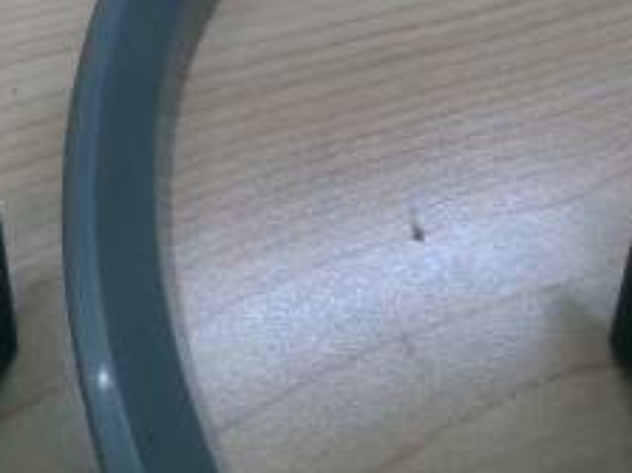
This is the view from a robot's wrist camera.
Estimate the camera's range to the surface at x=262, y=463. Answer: 9.1 centimetres.
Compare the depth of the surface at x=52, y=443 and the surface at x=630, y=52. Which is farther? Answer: The surface at x=630, y=52.
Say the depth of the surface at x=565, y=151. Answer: 11.6 centimetres.
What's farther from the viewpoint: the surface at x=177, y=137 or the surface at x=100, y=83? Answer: The surface at x=177, y=137.
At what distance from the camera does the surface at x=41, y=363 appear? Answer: 9.2 centimetres.
